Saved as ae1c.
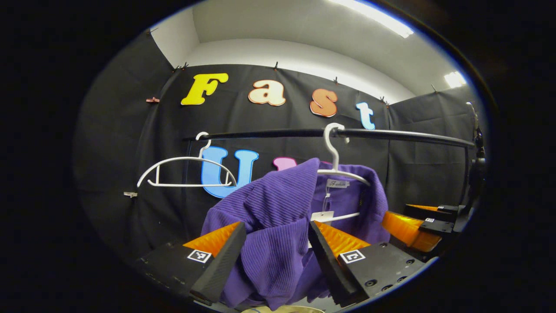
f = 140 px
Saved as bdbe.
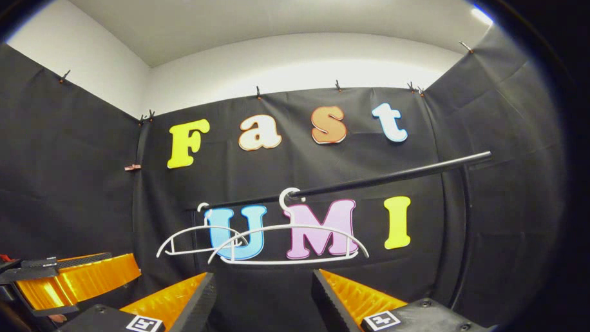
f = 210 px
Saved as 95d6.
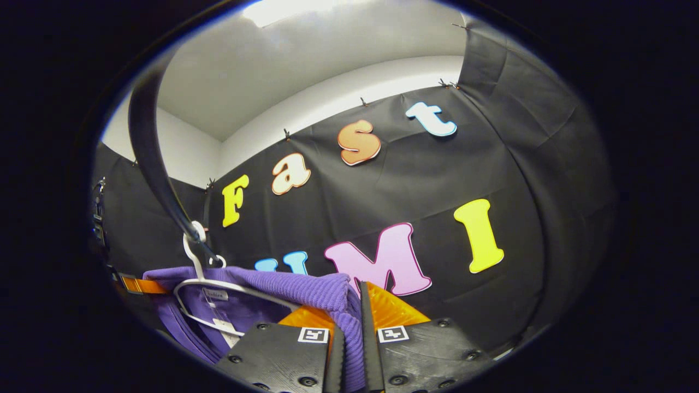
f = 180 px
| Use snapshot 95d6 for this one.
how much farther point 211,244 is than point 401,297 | 32.9 cm |
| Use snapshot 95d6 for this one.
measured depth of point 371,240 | 58.7 cm |
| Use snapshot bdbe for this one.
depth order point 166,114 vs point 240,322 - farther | point 166,114 |
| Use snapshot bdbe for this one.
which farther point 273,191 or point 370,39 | point 370,39 |
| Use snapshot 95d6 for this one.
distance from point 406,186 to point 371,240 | 25.4 cm |
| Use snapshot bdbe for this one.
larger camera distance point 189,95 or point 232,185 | point 189,95 |
